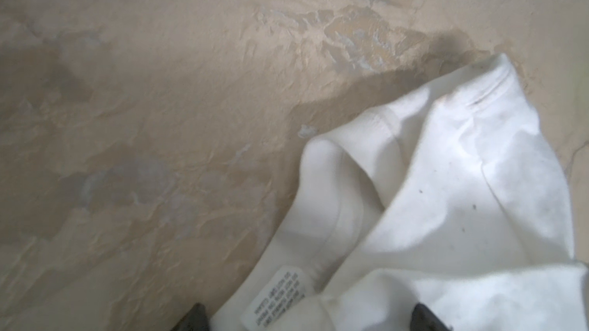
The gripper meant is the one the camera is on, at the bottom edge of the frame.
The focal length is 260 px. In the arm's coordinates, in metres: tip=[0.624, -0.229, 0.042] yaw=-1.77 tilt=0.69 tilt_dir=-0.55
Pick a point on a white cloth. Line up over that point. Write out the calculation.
White cloth: at (428, 215)
Spot straight below the gripper: (296, 303)
Error right in the picture: about 0.048 m
Error up in the picture: about 0.033 m
Picture right, in the arm's axes = (cos(yaw), sin(yaw)) = (cos(-1.77), sin(-1.77)) = (-0.198, -0.980)
Picture up, in the arm's axes = (-sin(yaw), cos(yaw)) = (0.980, -0.198)
Move = error right * picture right + error up * picture up = 0.048 * (-0.198, -0.980) + 0.033 * (0.980, -0.198) = (0.023, -0.054) m
New position = tip + move = (0.624, -0.229) + (0.023, -0.054) = (0.647, -0.283) m
Distance to move = sqrt(0.023^2 + (-0.054)^2) = 0.059 m
Lined up before moving (within 0.02 m)? 0.059 >= 0.02, so no
